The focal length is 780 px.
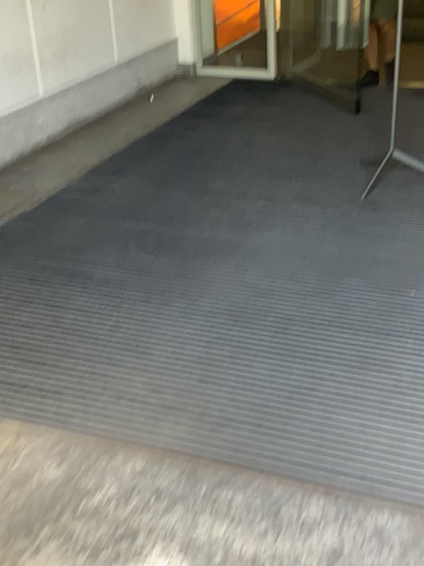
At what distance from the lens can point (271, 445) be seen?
2.16m

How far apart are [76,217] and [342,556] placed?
7.43 ft

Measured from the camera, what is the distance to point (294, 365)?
2.53m

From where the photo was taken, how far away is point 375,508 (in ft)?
6.37

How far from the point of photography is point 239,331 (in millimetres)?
2722

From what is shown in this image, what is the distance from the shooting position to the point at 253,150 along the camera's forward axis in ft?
14.3

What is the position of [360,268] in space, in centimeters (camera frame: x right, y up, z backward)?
(59, 6, -308)

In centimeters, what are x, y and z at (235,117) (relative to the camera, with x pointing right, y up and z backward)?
(15, 105, -492)

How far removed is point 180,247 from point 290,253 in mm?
477

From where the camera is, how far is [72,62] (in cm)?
481

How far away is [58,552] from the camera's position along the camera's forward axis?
6.19ft

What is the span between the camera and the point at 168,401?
2376 millimetres

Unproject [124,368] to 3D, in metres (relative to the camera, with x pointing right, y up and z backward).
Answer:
(-0.28, -0.27, -2.55)

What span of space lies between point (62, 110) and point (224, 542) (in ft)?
11.3

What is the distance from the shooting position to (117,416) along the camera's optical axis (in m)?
2.32
